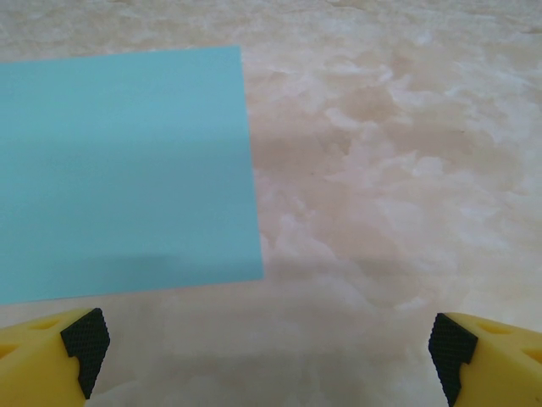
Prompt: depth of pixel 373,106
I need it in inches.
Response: Its depth is about 8.8 inches.

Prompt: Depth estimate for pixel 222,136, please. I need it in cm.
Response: Looks like 21.0 centimeters.

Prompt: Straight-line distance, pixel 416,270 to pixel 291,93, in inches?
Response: It's about 5.6 inches.

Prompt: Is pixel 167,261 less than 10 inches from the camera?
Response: Yep.

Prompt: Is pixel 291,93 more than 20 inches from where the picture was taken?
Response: Nope.

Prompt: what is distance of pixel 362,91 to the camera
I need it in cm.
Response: 23.2 centimeters, roughly.

